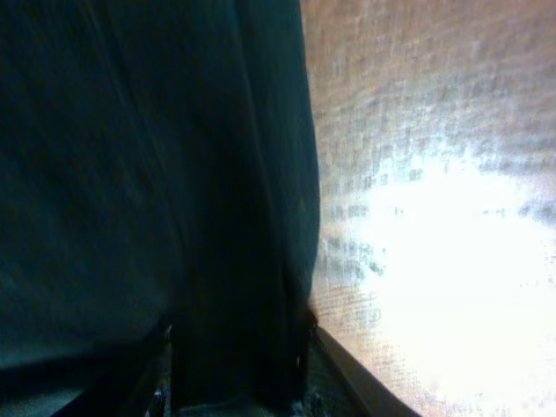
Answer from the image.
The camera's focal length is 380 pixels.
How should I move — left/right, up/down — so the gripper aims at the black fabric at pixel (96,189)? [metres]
0.030 metres to the left and 0.041 metres up, then it's aligned.
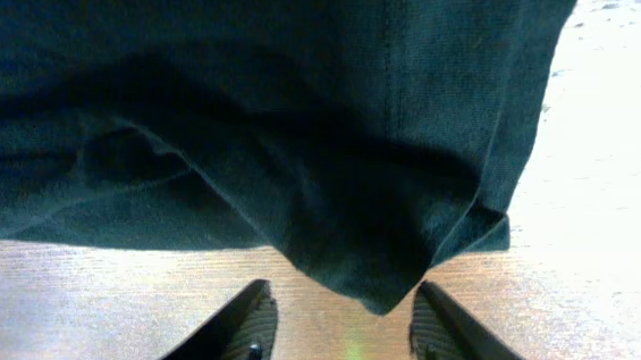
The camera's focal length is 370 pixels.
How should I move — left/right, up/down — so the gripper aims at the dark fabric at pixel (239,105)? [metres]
0.023 metres to the left and 0.049 metres up, then it's aligned.
